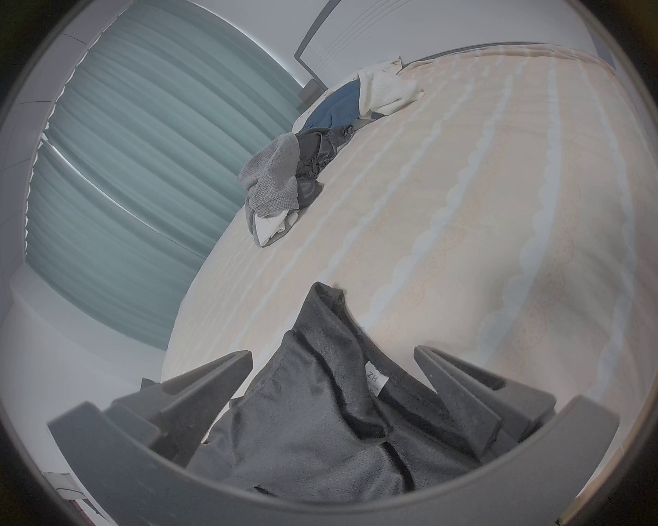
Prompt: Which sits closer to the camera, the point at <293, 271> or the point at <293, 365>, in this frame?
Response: the point at <293, 365>

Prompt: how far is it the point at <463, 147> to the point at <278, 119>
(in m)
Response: approx. 1.597 m

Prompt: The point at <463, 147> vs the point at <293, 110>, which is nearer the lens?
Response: the point at <463, 147>

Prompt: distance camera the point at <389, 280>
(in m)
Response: approx. 0.140 m

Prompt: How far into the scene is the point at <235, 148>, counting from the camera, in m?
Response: approx. 1.163 m

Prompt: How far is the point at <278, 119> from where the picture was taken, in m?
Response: approx. 1.192 m

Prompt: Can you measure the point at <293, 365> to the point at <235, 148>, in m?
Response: approx. 1.598 m

